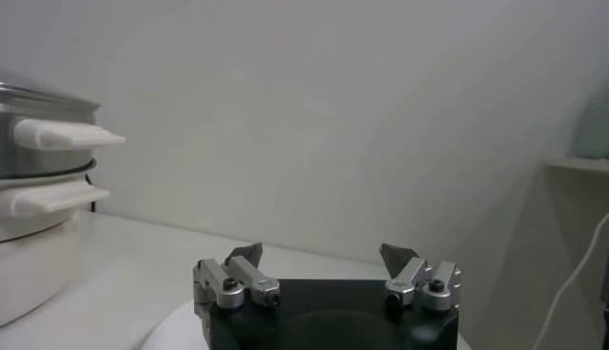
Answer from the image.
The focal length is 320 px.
Would point 39,279 be farther from the viewpoint than point 423,181? (Y/N)
N

What depth does the camera see point 498,256 at?
62.3 centimeters

Point 490,168 is how far from the camera?
59.7 centimeters

How far are point 498,256 and point 423,181 from each other?
21.6 centimeters

Give me the range from the camera to point 412,17.
55.9 centimeters

Let me know the depth of point 412,117.
58.7 centimeters

how far away is point 524,68 from the camera in this shot
56.6 centimeters

